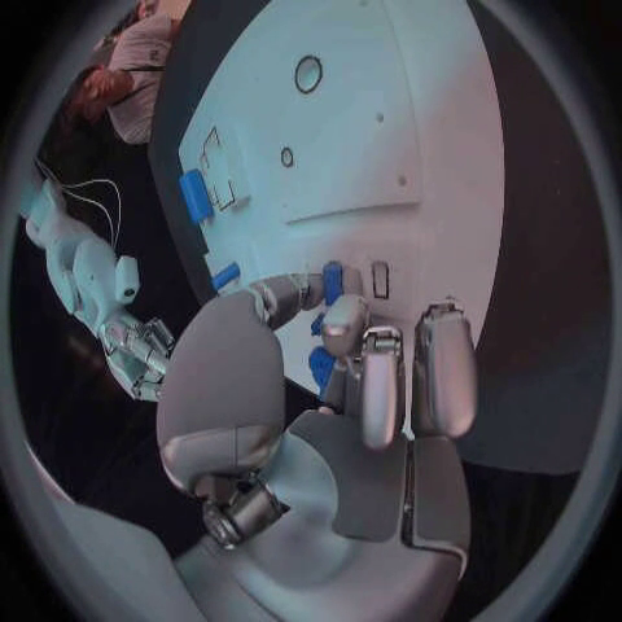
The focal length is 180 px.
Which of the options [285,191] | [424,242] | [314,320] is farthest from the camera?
[314,320]

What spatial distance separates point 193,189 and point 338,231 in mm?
179

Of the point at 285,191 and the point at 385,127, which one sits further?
the point at 285,191

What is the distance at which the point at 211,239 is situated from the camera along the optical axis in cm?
20.2

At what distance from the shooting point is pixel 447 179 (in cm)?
7.0

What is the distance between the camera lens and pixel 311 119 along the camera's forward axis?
0.09 metres

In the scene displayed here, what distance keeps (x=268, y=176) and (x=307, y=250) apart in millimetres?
58

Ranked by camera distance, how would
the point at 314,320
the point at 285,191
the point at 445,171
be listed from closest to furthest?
the point at 445,171 < the point at 285,191 < the point at 314,320

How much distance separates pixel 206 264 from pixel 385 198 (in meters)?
0.25

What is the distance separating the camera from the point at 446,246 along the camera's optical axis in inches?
3.37

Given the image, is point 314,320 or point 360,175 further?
point 314,320

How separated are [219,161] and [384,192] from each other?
16.1 centimetres

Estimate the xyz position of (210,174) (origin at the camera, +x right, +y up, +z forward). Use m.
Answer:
(-0.115, 0.123, 0.154)

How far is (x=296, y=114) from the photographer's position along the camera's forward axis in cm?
9.1

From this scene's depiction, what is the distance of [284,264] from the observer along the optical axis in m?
0.15

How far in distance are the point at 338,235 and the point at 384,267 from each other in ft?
0.12

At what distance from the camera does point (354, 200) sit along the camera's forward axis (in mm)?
100

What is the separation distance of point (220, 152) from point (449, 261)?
20.9 cm

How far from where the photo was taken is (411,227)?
0.09 metres

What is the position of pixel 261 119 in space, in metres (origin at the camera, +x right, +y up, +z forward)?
(-0.041, 0.121, 0.103)

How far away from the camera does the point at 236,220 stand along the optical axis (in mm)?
164

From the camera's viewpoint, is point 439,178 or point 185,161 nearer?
point 439,178

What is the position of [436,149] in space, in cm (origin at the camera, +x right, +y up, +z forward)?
(6.7, 7.1, 6.6)
